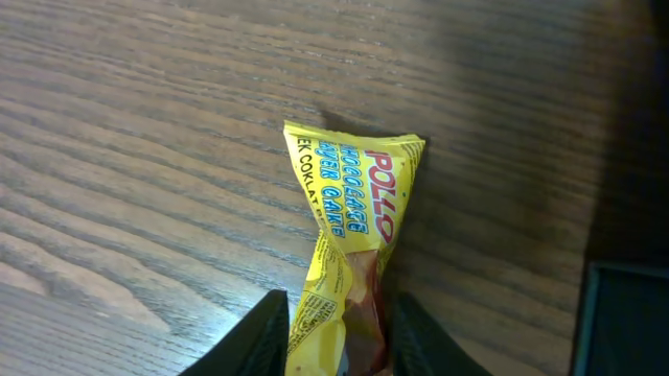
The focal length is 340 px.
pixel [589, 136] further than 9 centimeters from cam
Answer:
yes
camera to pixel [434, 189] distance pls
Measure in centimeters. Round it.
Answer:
14 centimeters
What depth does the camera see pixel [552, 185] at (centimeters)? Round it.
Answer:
13 centimeters
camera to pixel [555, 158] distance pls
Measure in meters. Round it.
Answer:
0.14 meters
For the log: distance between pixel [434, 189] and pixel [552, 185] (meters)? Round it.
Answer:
0.05 meters
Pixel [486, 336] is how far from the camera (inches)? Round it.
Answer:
5 inches
